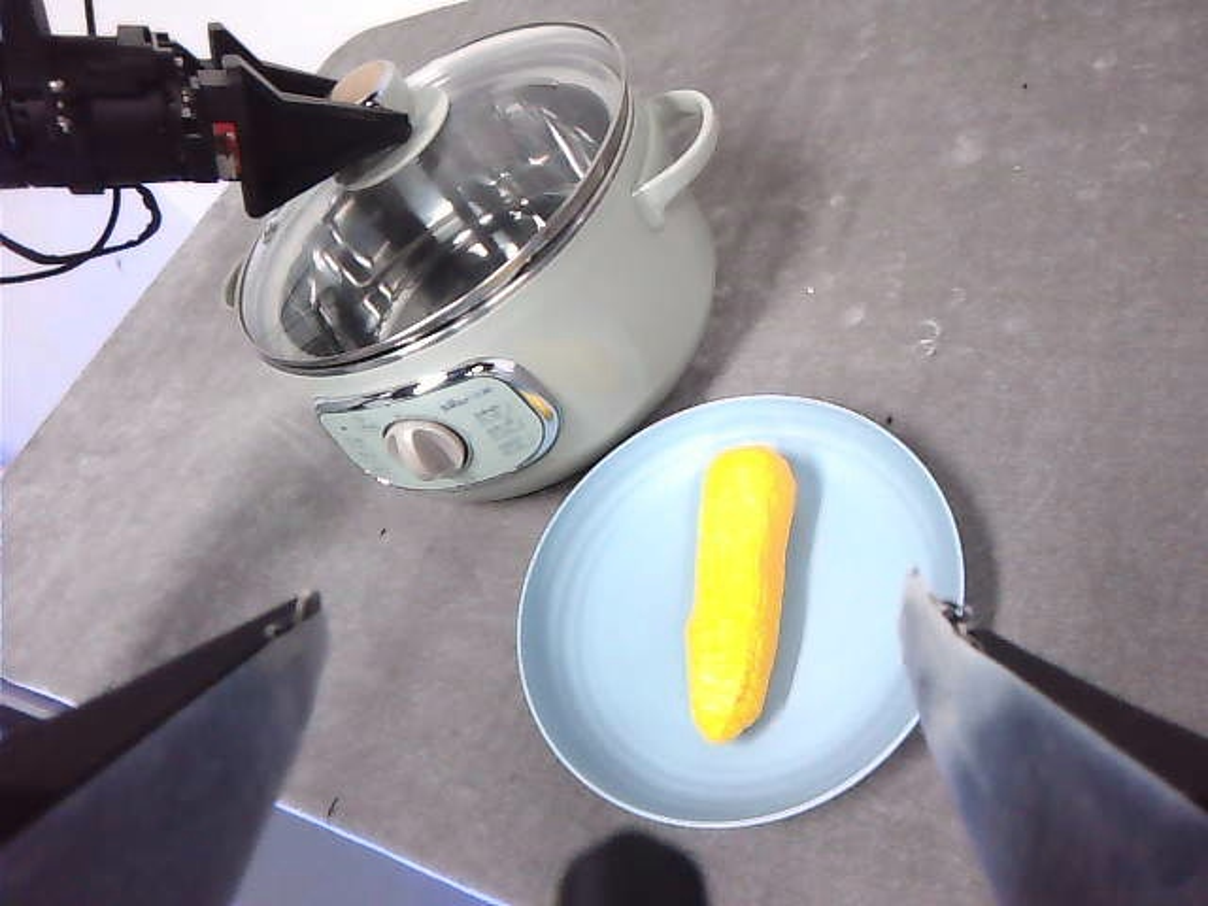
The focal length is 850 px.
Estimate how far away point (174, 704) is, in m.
0.091
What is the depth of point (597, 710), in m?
0.374
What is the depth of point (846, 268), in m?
0.475
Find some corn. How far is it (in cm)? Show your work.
Pixel: (748, 495)
Edge pixels: (717, 741), (754, 445)
Size in the image = sqrt((754 - 717)^2 + (741 - 445)^2) = 298 px
Physical size: about 12.7 cm
Depth = focal length * physical size / size in the image = 850 * 12.7 / 298 = 36.2 cm
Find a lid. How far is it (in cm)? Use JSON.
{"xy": [397, 246], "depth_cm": 52.5}
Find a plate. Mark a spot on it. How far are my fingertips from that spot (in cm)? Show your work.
Where the fingertips would meet: pixel (618, 614), depth: about 13.4 cm
Plate: pixel (606, 599), depth: about 40.9 cm
Ahead = object depth - fingertip depth = 40.9 - 13.4 = 27.5 cm
Right of the fingertips: about -0.6 cm
Down from the fingertips: about 4.6 cm
Distance = sqrt(ahead^2 + right^2 + down^2) = sqrt(27.5^2 + (-0.6)^2 + 4.6^2) = 27.9 cm
